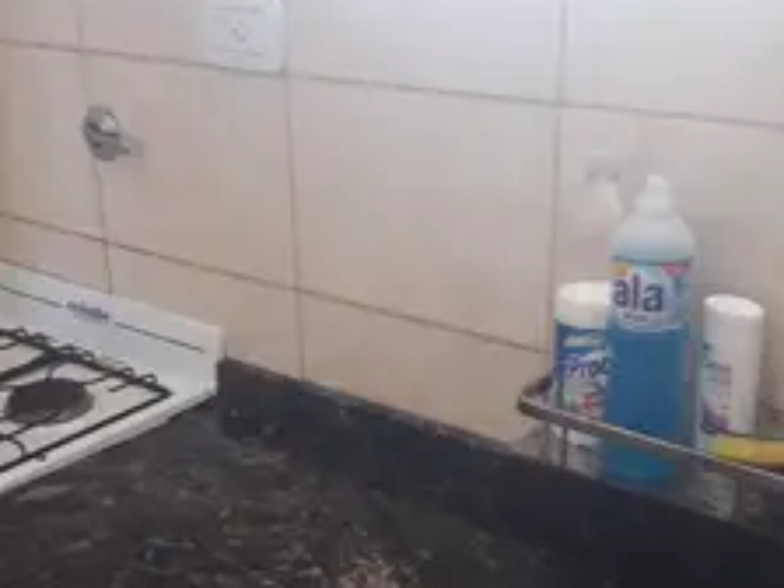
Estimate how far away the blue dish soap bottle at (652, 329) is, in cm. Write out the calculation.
Edge pixels: (656, 174), (645, 486)
Physical size: about 27.8 cm
Size in pixels = sqrt((656 - 645)^2 + (486 - 174)^2) = 312 px
Focal length: about 1250 px
Distance from the camera = focal length * physical size / size in pixels = 1250 * 27.8 / 312 = 111.4 cm
